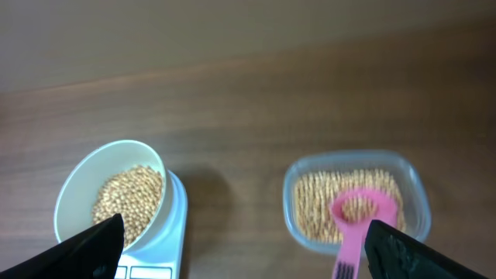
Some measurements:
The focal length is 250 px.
alignment offset from the gripper's centerline to the scale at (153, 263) ... 0.14 m left; 0.25 m down
the bowl at (122, 154) sideways distance from gripper ... 0.20 m left
the scoop at (353, 229) left/right of gripper ... right
